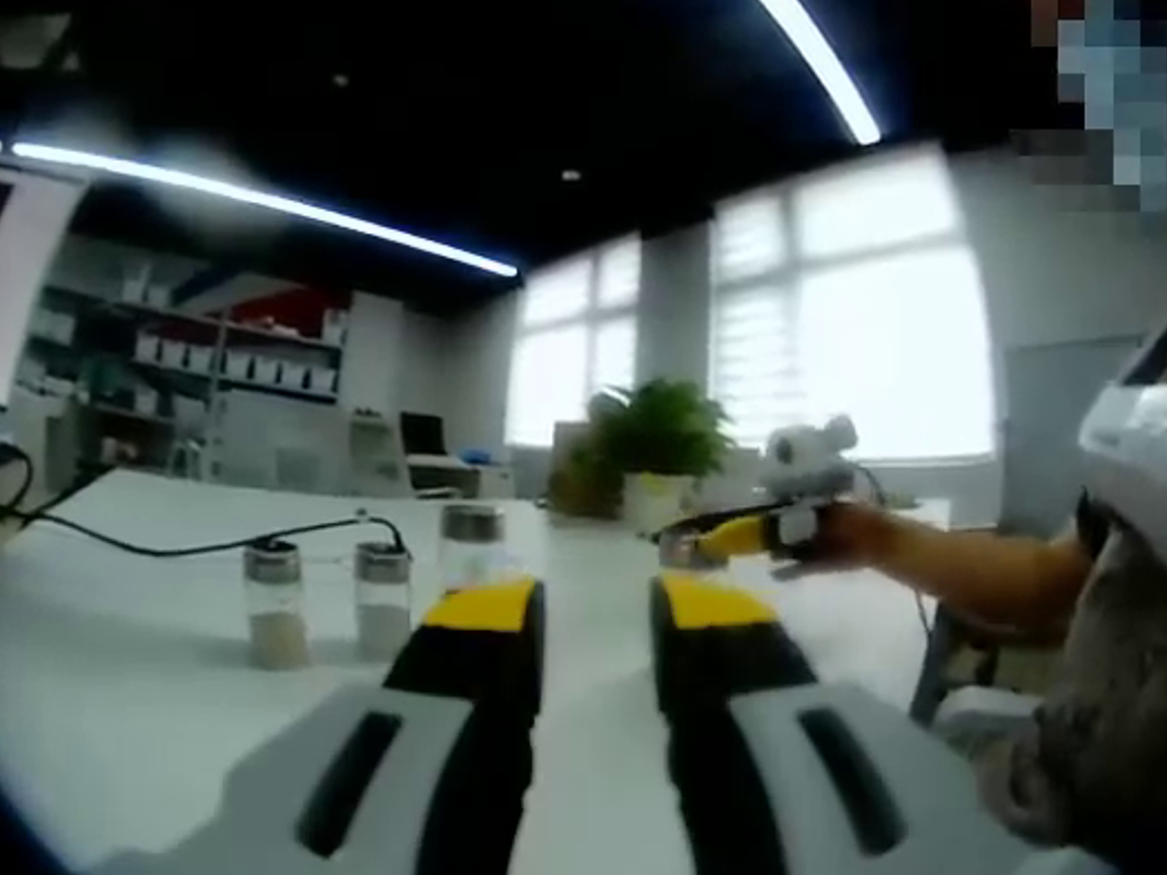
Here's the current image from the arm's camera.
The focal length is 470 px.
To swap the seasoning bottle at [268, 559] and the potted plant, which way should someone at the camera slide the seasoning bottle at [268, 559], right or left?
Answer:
right
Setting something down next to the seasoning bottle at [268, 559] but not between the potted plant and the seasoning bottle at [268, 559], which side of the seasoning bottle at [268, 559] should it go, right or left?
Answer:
left
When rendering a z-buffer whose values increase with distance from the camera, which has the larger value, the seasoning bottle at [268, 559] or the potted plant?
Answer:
the potted plant
